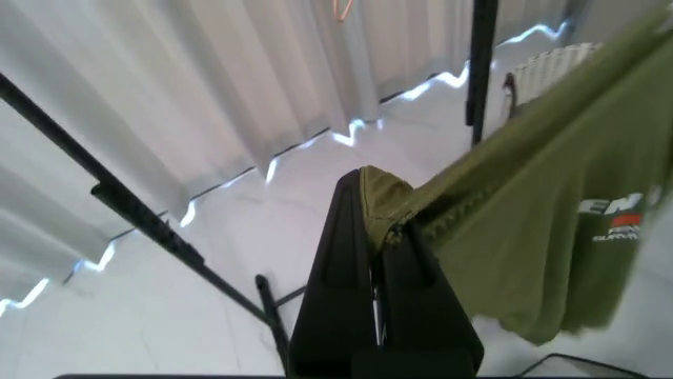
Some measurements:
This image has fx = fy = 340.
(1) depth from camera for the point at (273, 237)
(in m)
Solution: Roughly 1.30 m from the viewpoint.
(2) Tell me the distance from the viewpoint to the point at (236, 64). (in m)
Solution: The depth is 1.21 m.
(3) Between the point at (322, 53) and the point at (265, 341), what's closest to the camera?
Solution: Closer: the point at (265, 341)
